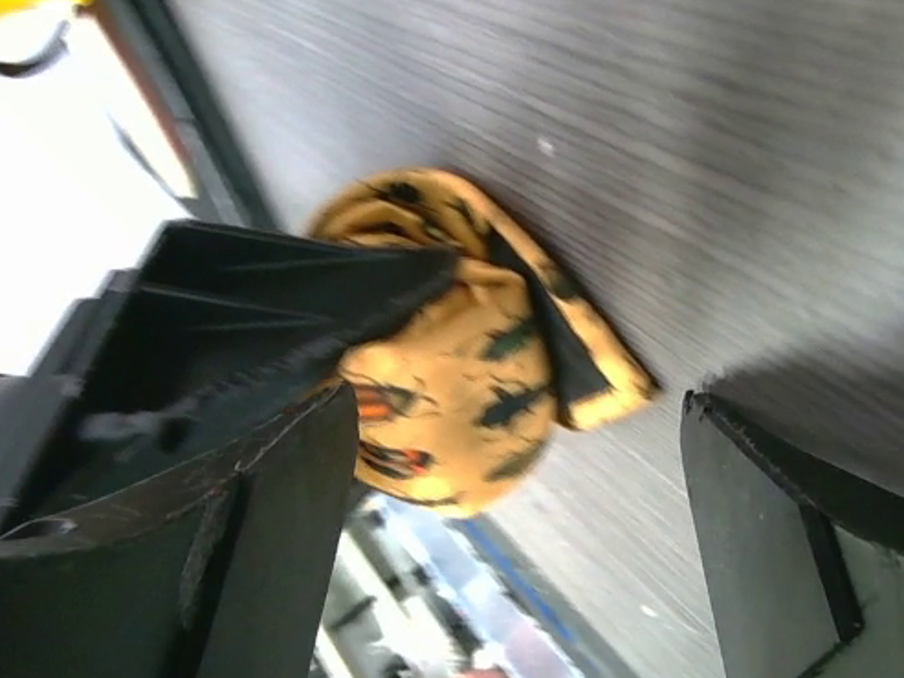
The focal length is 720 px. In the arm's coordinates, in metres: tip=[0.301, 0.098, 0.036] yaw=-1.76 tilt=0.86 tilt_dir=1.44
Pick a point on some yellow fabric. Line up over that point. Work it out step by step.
Yellow fabric: at (463, 404)
Going straight down, the gripper lands at: (603, 341)
Error right in the picture: about -0.018 m
Error up in the picture: about -0.021 m
Picture right, in the arm's axes = (cos(yaw), sin(yaw)) = (cos(-1.76), sin(-1.76)) = (-0.188, -0.982)
Picture up, in the arm's axes = (-sin(yaw), cos(yaw)) = (0.982, -0.188)
Move = error right * picture right + error up * picture up = -0.018 * (-0.188, -0.982) + (-0.021) * (0.982, -0.188) = (-0.017, 0.022) m
Target = tip + move = (0.301, 0.098) + (-0.017, 0.022) = (0.284, 0.120) m
Length of the move = sqrt((-0.017)^2 + 0.022^2) = 0.028 m
Already lined up (within 0.02 m)? 0.028 >= 0.02, so no
